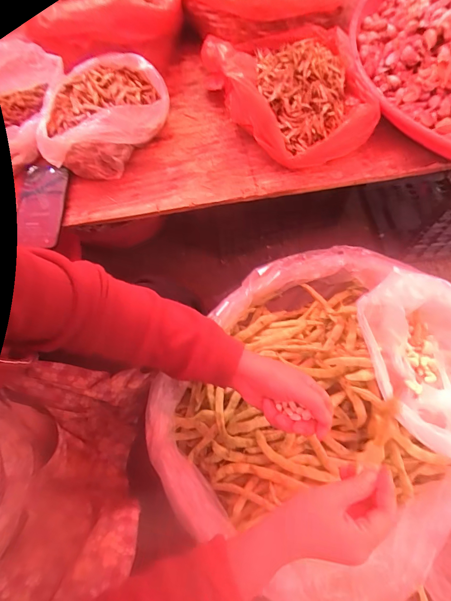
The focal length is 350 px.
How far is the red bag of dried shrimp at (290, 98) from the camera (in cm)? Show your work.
Endpoints: (208, 88), (366, 90)
Physical span ≈ 28.5 cm
Span in the image = √((366 − 208)² + (90 − 88)²) = 158 px
Depth = focal length × physical span / span in the image = 350 × 28.5 / 158 = 63.1 cm
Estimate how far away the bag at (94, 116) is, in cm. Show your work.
Endpoints: (40, 116), (167, 116)
Physical span ≈ 23.2 cm
Span in the image = 167 − 40 = 127 px
Depth = focal length × physical span / span in the image = 350 × 23.2 / 127 = 63.9 cm
